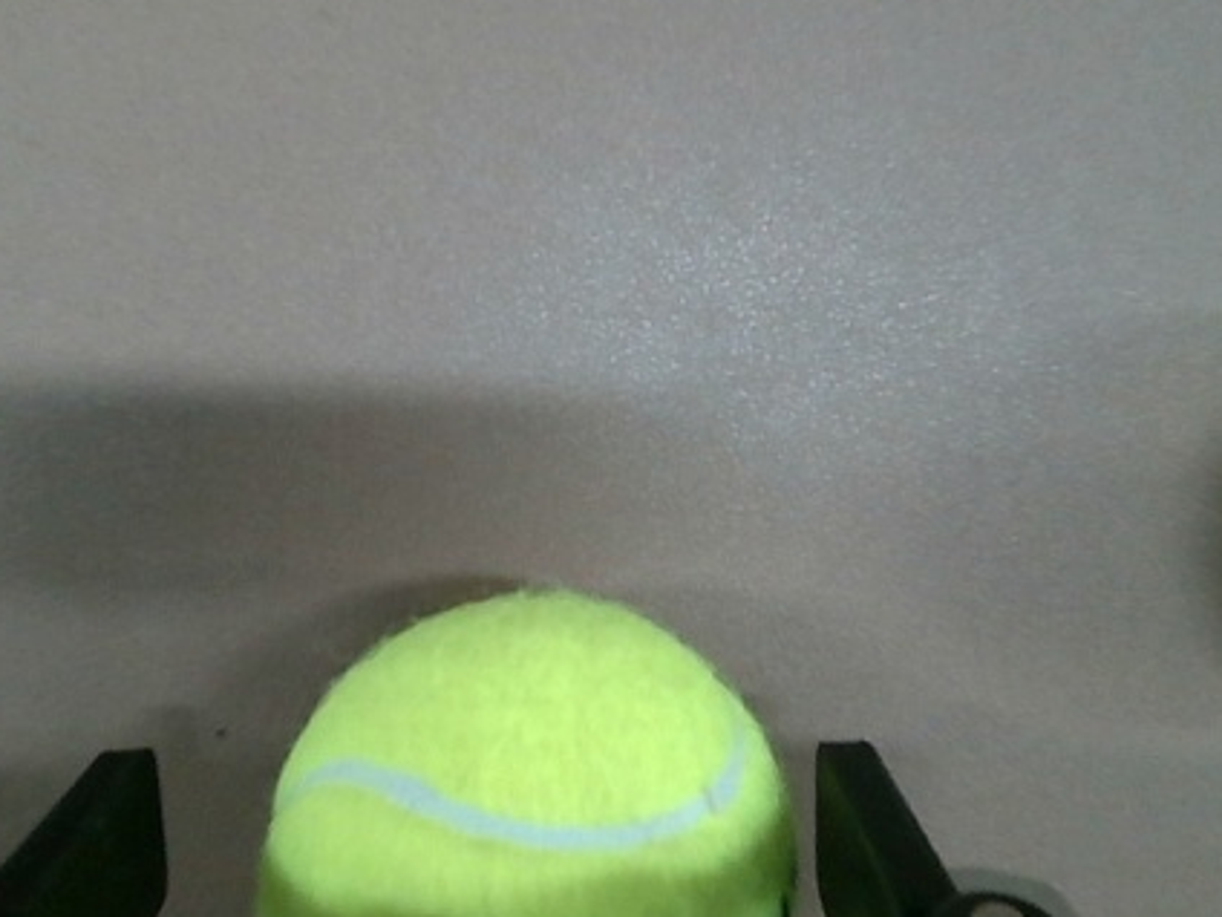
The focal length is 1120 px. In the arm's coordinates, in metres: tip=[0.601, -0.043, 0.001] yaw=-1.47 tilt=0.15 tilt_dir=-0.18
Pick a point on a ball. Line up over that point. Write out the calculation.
Ball: pixel (534, 823)
Spot straight below the gripper: (492, 782)
Gap right in the image ≈ 0.005 m
Gap up in the image ≈ 0.012 m (measured parallel to the ground, though from here the point appears below the landing spot)
Image right, in the arm's axes = (cos(yaw), sin(yaw)) = (cos(-1.47), sin(-1.47)) = (0.101, -0.995)
Image up, in the arm's axes = (-sin(yaw), cos(yaw)) = (0.995, 0.101)
Move = gap right × image right + gap up × image up = 0.005 × (0.101, -0.995) + 0.012 × (0.995, 0.101) = (0.012, -0.004) m
New position = tip + move = (0.601, -0.043) + (0.012, -0.004) = (0.613, -0.047) m
Distance to move = √(0.012² + (-0.004)²) = 0.013 m
Lined up to begin with (within 0.02 m)? 0.013 < 0.02, so yes
